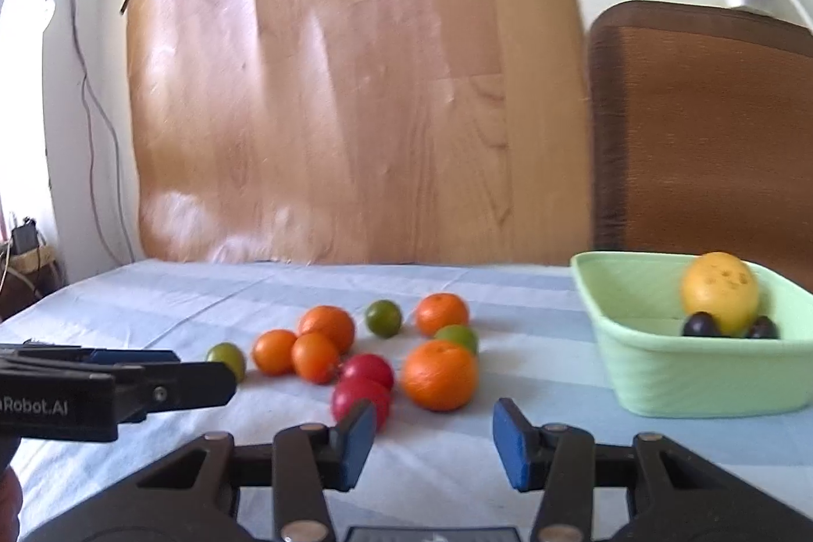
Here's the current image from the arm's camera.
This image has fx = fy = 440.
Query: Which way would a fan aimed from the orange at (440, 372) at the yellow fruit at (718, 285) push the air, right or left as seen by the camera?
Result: Right
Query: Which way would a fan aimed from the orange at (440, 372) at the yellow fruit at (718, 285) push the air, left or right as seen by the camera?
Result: Right
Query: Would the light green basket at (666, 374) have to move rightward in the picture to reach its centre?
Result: No
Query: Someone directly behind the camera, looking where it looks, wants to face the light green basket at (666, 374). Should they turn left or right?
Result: Right
